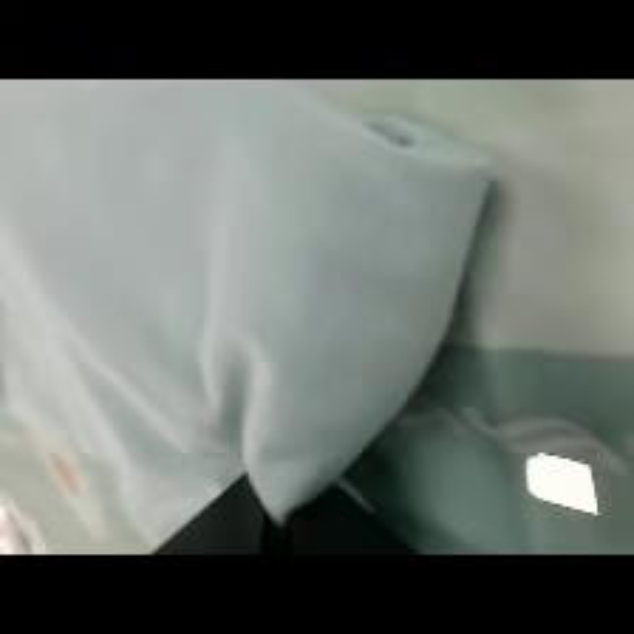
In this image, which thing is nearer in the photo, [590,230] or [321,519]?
[590,230]

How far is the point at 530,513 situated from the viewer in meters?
0.146

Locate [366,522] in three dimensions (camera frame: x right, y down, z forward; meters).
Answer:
(0.021, 0.039, 0.148)

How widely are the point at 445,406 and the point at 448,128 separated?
2.48 inches

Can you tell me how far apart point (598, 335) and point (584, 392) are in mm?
13

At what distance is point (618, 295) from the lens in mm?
109

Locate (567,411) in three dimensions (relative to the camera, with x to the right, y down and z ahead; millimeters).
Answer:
(57, 12, 127)

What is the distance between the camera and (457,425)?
0.499 feet

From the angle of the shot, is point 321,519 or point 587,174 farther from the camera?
point 321,519

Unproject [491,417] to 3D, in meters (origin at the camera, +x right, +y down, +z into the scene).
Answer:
(0.048, 0.014, 0.143)

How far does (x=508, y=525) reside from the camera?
0.153m

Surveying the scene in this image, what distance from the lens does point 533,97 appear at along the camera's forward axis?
106 mm

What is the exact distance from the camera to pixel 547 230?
114 mm

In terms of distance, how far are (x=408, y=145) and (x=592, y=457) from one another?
72 millimetres

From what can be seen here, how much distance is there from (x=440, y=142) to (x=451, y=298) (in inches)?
1.25

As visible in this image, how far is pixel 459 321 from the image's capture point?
138 millimetres

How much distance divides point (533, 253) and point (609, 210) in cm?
1.7

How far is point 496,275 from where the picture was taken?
0.415 ft

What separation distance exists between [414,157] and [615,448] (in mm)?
68

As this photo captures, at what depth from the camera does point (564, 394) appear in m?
0.126
